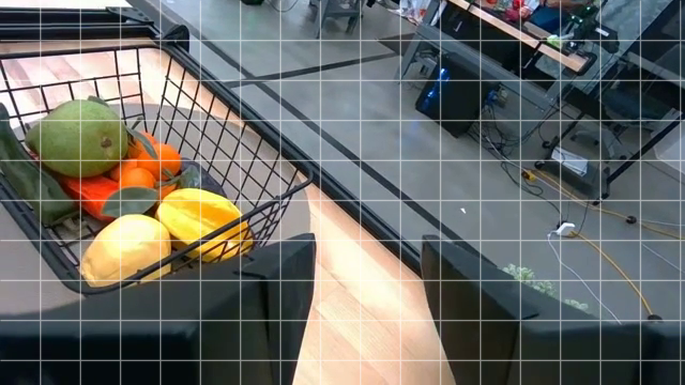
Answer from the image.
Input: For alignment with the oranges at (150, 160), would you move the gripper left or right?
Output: Left
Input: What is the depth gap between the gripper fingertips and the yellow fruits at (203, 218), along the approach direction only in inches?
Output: Around 8.5 in
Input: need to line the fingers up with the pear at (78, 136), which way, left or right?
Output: Left
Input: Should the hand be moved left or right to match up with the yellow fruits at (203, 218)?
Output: Left
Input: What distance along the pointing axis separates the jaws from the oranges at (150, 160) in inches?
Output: Around 10.0 in
